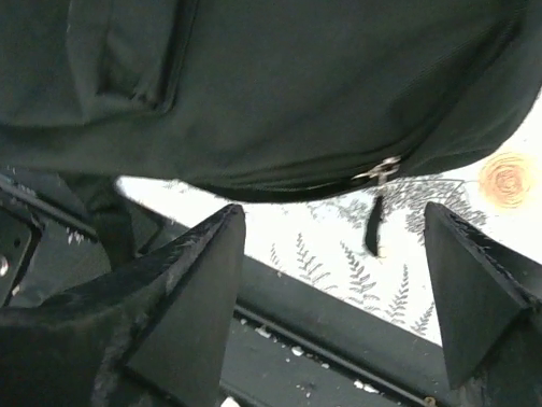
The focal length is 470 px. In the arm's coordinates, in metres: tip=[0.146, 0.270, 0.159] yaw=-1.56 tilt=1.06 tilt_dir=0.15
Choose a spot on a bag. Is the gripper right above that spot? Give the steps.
Bag: pixel (282, 50)
Going straight down, the gripper lands at: (393, 226)
Offset right in the image: about -0.040 m
Offset up in the image: about 0.083 m
Image right, in the arm's axes = (cos(yaw), sin(yaw)) = (cos(-1.56), sin(-1.56)) = (0.011, -1.000)
Image up, in the arm's axes = (-sin(yaw), cos(yaw)) = (1.000, 0.011)
Move = offset right * image right + offset up * image up = -0.040 * (0.011, -1.000) + 0.083 * (1.000, 0.011) = (0.083, 0.041) m
New position = tip + move = (0.146, 0.270) + (0.083, 0.041) = (0.229, 0.311) m
Distance to move = sqrt(0.083^2 + 0.041^2) = 0.093 m
Lined up (within 0.02 m)? 0.093 >= 0.02, so no
